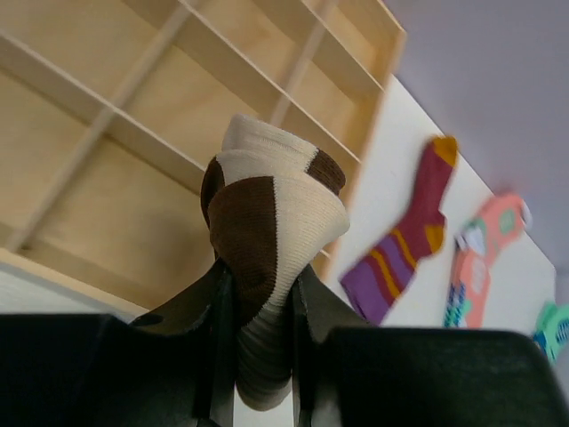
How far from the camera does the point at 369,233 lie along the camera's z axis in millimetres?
437

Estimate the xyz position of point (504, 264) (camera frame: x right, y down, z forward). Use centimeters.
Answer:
(42.3, 9.3, 65.8)

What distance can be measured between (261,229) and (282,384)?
0.048 m

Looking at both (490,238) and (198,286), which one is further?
(490,238)

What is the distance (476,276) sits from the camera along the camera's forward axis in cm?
55.1

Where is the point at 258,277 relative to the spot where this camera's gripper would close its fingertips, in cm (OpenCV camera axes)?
(-0.2, 0.1, -4.4)

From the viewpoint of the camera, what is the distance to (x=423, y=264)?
19.64 inches

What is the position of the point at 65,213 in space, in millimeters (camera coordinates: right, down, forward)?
(-155, -1, 245)

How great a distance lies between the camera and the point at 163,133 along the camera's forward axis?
0.964 ft

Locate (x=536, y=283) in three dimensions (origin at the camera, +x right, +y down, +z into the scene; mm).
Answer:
(543, 145, 737)

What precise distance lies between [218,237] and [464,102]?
0.532 meters

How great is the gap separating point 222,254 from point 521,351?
94 millimetres

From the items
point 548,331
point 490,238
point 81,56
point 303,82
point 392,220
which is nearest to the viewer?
point 81,56

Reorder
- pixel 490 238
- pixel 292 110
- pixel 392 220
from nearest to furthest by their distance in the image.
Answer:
1. pixel 292 110
2. pixel 392 220
3. pixel 490 238

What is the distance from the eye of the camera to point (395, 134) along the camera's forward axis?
1.631ft

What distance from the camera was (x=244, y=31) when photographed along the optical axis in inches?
14.03

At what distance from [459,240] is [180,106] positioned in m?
0.466

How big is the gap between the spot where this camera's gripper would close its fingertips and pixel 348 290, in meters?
0.263

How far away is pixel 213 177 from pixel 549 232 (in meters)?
0.827

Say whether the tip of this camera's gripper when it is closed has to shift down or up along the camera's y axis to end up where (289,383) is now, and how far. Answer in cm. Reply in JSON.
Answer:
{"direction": "down", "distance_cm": 3.6}

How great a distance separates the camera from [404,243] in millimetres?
452

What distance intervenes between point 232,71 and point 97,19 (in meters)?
0.113

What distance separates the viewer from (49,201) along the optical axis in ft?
0.737

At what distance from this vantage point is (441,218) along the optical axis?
1.690ft

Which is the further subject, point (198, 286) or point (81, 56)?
point (81, 56)

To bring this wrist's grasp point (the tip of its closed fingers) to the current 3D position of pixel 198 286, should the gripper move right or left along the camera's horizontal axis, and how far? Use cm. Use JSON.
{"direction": "left", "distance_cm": 1.8}

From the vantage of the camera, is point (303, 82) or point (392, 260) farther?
point (392, 260)
